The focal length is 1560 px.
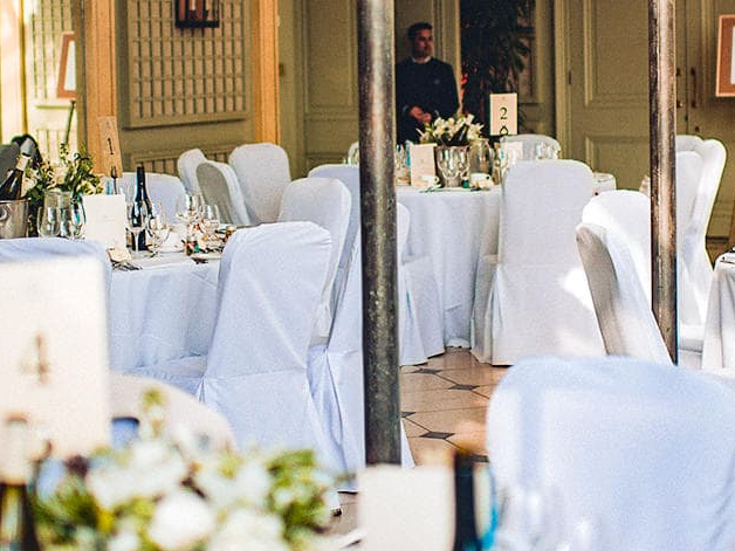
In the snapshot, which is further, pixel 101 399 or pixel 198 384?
pixel 198 384

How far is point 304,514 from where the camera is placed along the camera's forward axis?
1679 millimetres

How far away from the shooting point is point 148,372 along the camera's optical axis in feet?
18.0

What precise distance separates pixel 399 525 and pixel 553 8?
1251cm

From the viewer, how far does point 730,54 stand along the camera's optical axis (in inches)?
511

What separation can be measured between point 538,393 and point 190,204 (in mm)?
3763

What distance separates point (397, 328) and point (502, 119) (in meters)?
5.87

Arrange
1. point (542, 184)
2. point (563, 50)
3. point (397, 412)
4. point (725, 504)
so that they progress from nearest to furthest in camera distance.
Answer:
1. point (725, 504)
2. point (397, 412)
3. point (542, 184)
4. point (563, 50)

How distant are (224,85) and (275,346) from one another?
6.25 metres

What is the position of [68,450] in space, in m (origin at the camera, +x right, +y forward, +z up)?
(-0.35, 1.84, -0.20)

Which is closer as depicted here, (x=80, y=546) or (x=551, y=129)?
(x=80, y=546)

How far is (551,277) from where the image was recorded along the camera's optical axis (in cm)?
781

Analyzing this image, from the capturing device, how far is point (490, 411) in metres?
2.81

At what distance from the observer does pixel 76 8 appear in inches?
398

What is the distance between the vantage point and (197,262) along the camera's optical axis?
573 cm

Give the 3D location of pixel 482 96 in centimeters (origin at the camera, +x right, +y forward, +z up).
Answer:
(102, 1377, 159)

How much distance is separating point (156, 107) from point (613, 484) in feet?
27.4

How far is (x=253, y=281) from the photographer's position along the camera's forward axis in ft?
17.4

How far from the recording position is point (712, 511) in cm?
267

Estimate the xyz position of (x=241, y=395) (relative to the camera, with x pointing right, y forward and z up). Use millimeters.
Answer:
(-435, 5432, -414)

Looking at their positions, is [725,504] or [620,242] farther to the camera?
[620,242]

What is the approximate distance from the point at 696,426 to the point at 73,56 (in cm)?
808

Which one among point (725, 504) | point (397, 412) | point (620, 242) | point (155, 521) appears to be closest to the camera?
point (155, 521)
